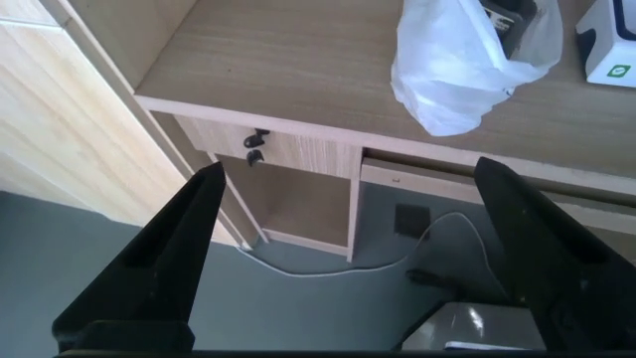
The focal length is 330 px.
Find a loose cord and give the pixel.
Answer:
[324, 274]

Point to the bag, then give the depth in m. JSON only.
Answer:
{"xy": [467, 60], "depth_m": 0.300}

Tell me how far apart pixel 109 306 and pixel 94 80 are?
0.448m

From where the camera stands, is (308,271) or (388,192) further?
(388,192)

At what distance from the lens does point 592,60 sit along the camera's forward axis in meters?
0.409

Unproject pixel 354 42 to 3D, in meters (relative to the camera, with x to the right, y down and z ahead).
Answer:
(0.053, -0.214, 0.479)

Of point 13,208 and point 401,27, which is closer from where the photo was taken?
point 401,27

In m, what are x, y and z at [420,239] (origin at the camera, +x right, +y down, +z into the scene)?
(0.337, 0.176, 1.064)

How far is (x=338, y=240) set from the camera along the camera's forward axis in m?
0.962

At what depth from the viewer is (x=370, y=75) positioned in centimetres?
44.6

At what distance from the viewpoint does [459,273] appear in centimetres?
100.4

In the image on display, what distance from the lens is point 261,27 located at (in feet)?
1.651

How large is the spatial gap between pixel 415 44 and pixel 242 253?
2.986ft

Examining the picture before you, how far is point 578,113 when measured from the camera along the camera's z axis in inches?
15.89

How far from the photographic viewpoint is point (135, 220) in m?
1.033

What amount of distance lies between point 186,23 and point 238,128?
0.205m

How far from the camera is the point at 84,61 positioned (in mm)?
382

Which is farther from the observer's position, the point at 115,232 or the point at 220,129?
the point at 115,232

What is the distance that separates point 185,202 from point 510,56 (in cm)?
43.8
